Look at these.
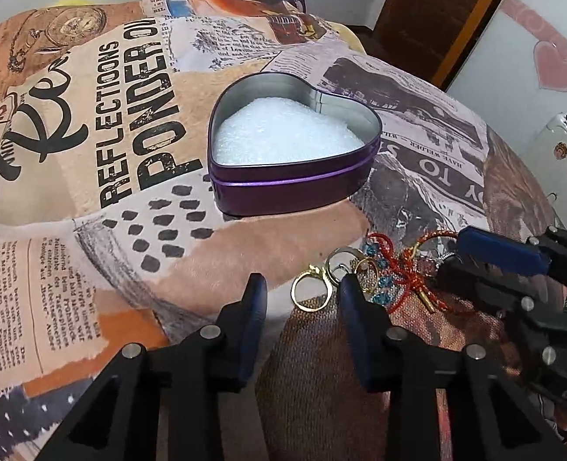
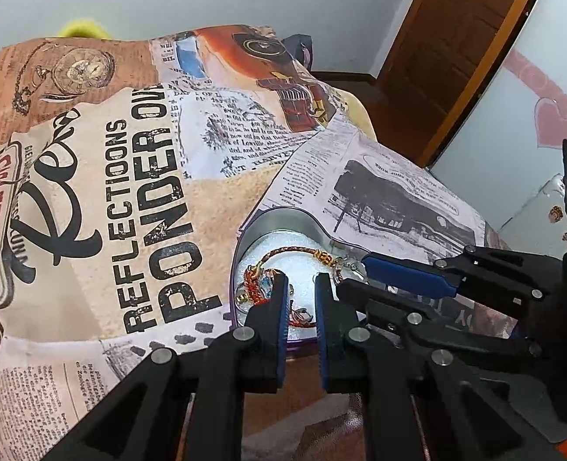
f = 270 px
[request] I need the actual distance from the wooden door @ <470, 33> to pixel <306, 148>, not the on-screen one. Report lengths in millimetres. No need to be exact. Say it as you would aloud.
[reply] One thousand seven hundred sixty-nine millimetres
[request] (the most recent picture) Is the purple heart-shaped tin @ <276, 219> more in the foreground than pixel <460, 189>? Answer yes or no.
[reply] Yes
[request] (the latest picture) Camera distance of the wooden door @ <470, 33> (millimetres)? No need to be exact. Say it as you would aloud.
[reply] One thousand twenty-nine millimetres
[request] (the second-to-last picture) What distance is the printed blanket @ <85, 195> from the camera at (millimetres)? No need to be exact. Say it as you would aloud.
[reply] One hundred thirty-five millimetres
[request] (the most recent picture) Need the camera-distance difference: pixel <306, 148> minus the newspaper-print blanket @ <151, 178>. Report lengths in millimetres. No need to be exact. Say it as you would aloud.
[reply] Sixty-four millimetres
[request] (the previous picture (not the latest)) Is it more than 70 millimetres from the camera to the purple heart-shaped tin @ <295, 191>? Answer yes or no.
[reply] Yes
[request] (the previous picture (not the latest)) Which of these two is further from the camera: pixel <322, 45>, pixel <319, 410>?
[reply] Pixel <322, 45>
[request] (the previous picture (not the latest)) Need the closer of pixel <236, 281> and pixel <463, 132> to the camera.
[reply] Pixel <236, 281>
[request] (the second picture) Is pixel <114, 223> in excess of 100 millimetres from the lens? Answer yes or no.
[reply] Yes
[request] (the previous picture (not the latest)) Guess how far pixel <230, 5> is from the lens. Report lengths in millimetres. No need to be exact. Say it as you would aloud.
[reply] Four hundred twenty-three millimetres
